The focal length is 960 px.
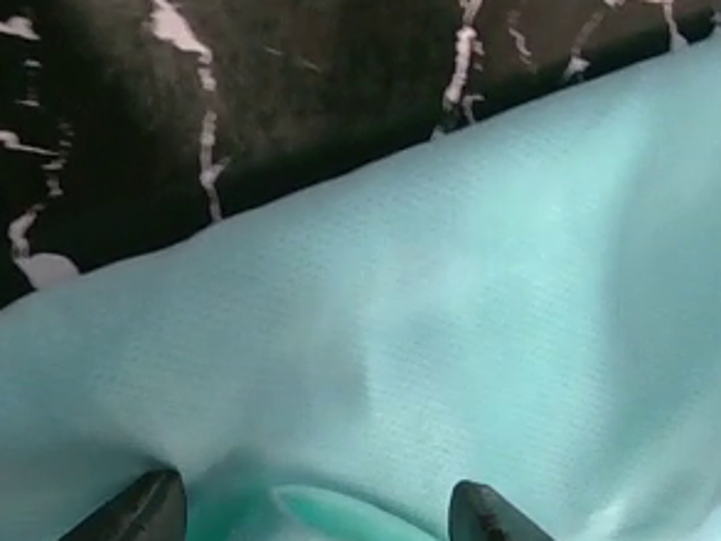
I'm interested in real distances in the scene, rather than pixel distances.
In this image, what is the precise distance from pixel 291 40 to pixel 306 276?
34 mm

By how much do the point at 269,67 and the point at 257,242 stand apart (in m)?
0.02

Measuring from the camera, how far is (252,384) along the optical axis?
146 mm

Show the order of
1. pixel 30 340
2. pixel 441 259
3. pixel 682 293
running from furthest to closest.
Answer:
1. pixel 682 293
2. pixel 441 259
3. pixel 30 340

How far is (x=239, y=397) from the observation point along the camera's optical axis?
145 millimetres

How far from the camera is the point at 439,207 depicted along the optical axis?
15.3 centimetres

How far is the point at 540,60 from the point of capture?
0.16 meters

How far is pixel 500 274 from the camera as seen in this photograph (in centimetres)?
16.6

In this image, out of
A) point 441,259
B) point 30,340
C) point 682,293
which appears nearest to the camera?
point 30,340

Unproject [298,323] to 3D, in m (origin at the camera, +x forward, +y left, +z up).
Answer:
(0.146, 0.009, -0.008)

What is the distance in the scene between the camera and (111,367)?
0.432 ft

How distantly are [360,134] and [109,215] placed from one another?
4.1 centimetres

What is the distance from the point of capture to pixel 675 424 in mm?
198

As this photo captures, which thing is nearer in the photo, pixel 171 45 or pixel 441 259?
pixel 171 45

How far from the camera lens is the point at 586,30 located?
16.5cm

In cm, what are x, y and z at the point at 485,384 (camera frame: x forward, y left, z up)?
(17.4, -2.3, -2.1)

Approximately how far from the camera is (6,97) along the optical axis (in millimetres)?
120

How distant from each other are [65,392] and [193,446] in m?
0.02

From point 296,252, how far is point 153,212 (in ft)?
0.07

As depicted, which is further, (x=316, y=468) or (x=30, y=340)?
(x=316, y=468)

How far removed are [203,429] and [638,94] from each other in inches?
3.63

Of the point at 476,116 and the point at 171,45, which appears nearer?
the point at 171,45

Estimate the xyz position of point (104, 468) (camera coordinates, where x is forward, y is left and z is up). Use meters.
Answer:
(0.136, 0.037, -0.029)
